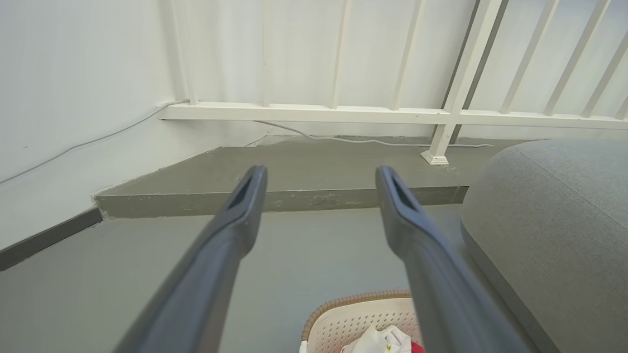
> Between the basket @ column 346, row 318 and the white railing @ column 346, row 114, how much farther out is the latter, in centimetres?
33.9 cm
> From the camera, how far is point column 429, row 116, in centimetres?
82.1 cm
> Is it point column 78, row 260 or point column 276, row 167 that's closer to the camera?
point column 78, row 260
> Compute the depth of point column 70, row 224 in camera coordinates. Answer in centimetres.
61.6 cm
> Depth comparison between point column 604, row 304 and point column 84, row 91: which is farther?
point column 84, row 91
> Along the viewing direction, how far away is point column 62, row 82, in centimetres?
48.9 cm
